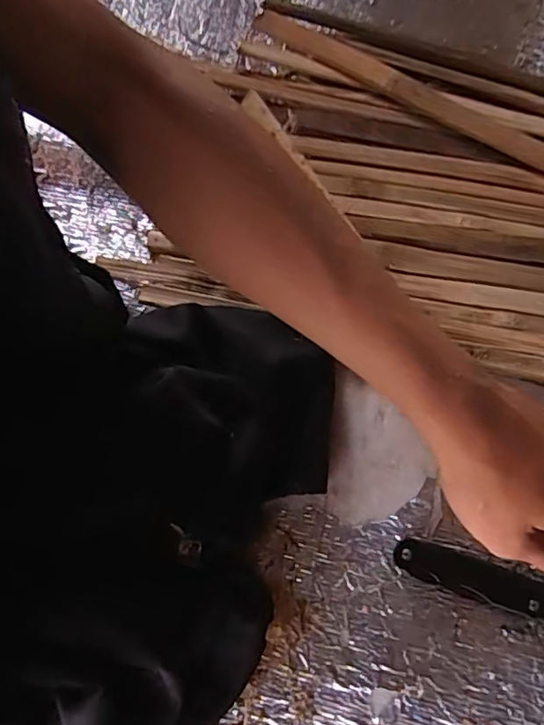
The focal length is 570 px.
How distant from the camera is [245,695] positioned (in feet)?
1.407

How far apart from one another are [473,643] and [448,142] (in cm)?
43.7

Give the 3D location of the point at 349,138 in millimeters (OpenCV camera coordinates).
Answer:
(81, -211, 554)

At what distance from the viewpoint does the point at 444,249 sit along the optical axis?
49.8 cm

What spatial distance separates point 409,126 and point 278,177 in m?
0.308

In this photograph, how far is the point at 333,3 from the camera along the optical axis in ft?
2.029

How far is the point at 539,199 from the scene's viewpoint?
1.639 ft

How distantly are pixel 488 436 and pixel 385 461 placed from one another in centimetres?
18.2

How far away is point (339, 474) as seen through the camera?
47.3 cm

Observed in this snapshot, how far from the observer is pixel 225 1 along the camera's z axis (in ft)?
2.105

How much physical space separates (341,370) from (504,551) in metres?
0.227

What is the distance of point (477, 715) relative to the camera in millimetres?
387

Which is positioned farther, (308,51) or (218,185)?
(308,51)

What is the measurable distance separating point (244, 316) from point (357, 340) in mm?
195

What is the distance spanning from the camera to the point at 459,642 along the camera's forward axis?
1.333 feet

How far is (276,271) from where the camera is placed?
306mm

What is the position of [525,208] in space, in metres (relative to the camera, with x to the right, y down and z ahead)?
(0.234, -0.136, 0.499)

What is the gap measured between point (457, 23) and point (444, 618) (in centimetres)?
57.3

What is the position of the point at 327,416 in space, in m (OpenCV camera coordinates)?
(0.050, 0.047, 0.455)
